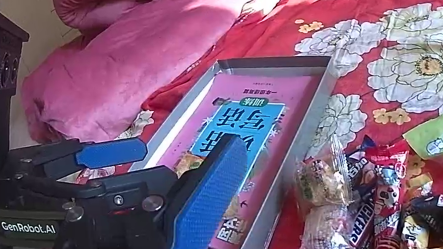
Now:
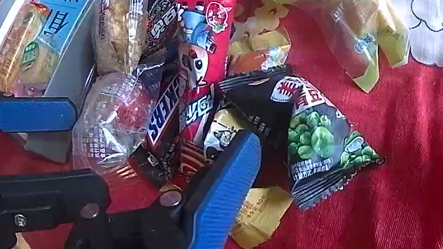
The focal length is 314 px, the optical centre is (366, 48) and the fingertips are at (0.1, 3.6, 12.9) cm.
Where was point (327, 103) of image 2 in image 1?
out of view
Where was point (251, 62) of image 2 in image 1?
[415, 192]
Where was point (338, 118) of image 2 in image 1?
out of view
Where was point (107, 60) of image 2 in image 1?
[320, 198]
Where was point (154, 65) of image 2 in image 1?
[353, 199]
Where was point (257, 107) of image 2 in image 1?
[430, 211]
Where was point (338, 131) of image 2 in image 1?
out of view
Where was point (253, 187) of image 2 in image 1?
[431, 248]
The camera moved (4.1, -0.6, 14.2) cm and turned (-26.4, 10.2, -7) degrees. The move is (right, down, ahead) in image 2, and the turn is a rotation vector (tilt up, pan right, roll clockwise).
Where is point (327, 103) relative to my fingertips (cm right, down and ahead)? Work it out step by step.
In image 1: out of view, so can't triangulate
Depth ≈ 12.6 cm
Right of the camera = (x − centre x) × depth ÷ focal length = (327 − 366) × 12.6 ÷ 314 = -1.6 cm
Down from the camera = (y − centre y) × depth ÷ focal length = (103 − 48) × 12.6 ÷ 314 = 2.2 cm
From the fingertips = (right, down, depth) − fingertips = (-1.6, 2.2, 12.6) − (0.1, 3.6, 12.9) = (-1.7, -1.4, -0.3) cm
Would closing now pinch that exact spot? maybe
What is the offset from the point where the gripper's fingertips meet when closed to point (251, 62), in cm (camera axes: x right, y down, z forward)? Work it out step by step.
In image 1: (415, 192)
Lens distortion: too large to triangulate
Depth ≈ 14.3 cm
Right of the camera ≈ -5.5 cm
Down from the camera ≈ 0.7 cm
From the fingertips = (right, down, depth) − fingertips = (-5.5, 0.7, 14.3) − (0.1, 3.6, 12.9) = (-5.6, -2.9, 1.4) cm
Would closing now pinch that exact spot? no
